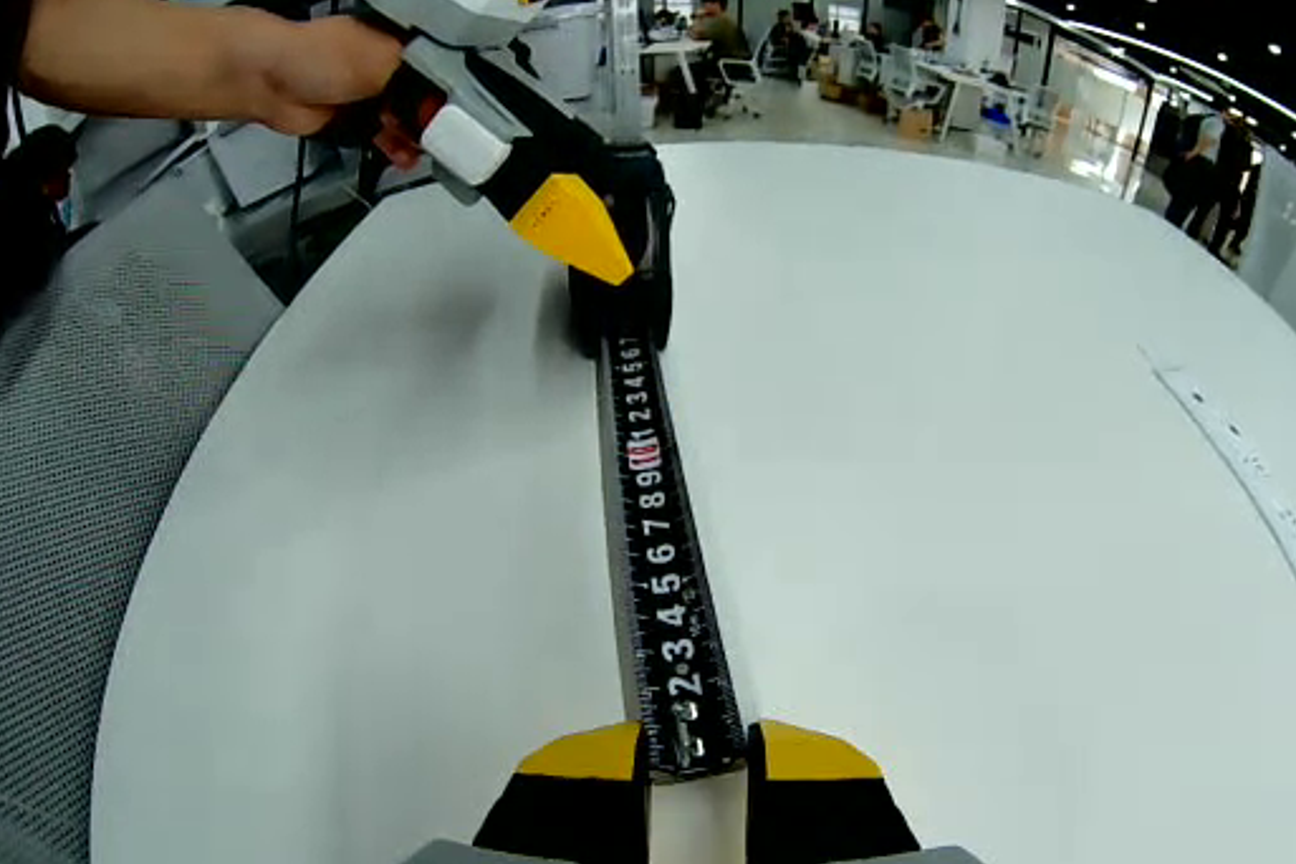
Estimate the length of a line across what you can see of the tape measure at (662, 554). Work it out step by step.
Actual span ≈ 2.3 cm
Edges: (613, 566), (697, 547)
Span in the image = sqrt((697 - 613)^2 + (566 - 547)^2) = 86 px
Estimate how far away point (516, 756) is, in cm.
11.7
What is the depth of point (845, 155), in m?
0.50
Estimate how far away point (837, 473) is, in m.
0.18
